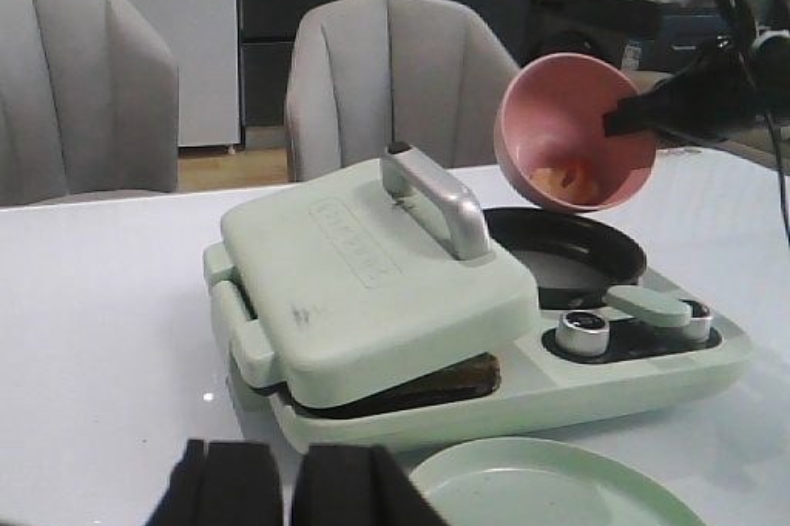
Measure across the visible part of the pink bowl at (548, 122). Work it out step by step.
Real size ≈ 12.8 cm
Opposite edges: (541, 57), (599, 208)
Apparent size = √((599 − 541)² + (208 − 57)²) = 162 px
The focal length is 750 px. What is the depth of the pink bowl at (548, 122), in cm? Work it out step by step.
Distance = focal length × real size / apparent size = 750 × 12.8 / 162 = 59.3 cm
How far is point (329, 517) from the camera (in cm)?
9.7
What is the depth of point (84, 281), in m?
0.73
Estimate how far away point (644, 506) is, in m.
0.46
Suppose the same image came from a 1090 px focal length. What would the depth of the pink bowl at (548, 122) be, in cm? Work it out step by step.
Distance = focal length × real size / apparent size = 1090 × 12.8 / 162 = 86.1 cm
